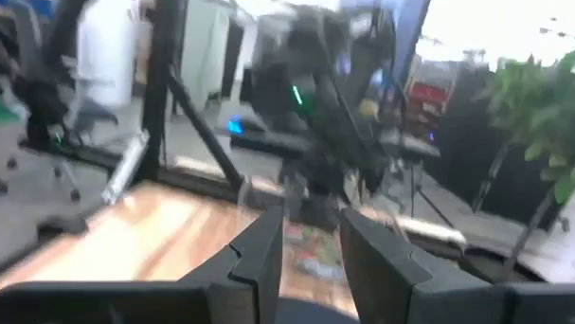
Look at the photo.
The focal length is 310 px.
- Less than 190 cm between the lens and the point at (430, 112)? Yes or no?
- No
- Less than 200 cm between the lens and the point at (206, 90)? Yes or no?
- No
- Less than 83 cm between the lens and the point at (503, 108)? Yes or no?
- Yes
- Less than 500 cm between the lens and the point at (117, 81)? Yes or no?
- Yes
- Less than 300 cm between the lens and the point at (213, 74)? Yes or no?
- No
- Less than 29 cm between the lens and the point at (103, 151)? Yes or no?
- No
